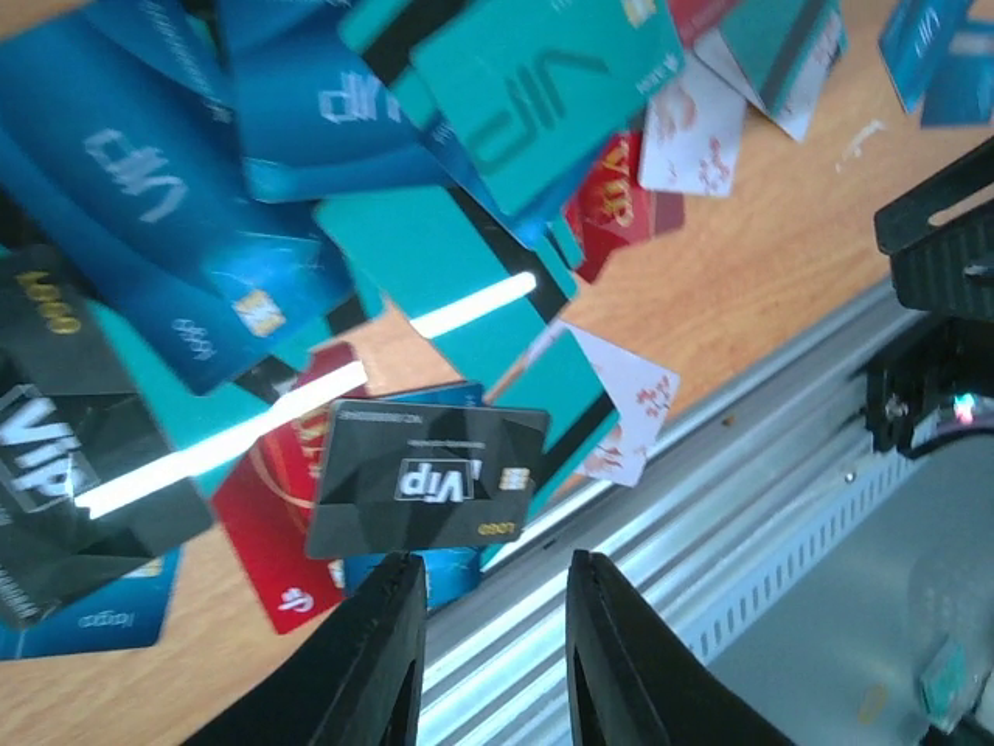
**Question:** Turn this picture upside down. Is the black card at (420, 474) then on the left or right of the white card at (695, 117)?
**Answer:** right

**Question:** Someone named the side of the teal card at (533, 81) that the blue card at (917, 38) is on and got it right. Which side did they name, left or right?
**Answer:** right

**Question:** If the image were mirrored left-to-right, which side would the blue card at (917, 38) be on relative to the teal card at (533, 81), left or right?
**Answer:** left

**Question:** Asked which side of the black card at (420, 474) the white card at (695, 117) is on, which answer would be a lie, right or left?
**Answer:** left

